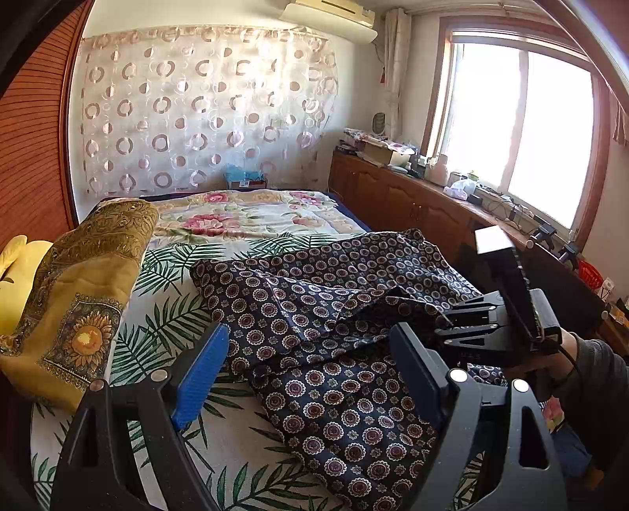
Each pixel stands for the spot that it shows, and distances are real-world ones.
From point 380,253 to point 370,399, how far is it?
257 mm

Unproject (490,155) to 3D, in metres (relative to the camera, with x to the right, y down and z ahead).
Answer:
(1.343, -0.799, 1.268)

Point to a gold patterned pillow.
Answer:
[78,295]

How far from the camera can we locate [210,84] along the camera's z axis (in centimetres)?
137.6

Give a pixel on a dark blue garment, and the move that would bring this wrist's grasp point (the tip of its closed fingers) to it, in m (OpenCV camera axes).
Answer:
(314,307), offset (0.007, 0.009, 0.112)

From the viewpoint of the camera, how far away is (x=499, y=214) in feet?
3.917

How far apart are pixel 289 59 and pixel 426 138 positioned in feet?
4.361

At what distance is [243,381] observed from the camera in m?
0.198

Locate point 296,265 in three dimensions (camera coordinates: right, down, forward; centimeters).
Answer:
(-1.6, 0.2, 34.3)

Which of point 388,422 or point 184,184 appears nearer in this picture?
point 388,422

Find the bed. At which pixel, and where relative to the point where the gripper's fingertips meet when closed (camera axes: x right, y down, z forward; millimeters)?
(243, 220), offset (-294, -234, 951)

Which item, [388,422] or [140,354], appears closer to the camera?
[388,422]

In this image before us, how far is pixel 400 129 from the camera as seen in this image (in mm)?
1863

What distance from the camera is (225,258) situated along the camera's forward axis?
35.0 cm

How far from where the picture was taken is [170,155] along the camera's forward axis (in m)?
1.558

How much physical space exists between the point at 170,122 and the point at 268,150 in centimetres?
87.9

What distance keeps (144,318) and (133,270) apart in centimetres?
5.7

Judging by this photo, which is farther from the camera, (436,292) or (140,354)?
(436,292)

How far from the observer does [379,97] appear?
1.910 metres

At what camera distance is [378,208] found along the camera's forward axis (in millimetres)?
1793
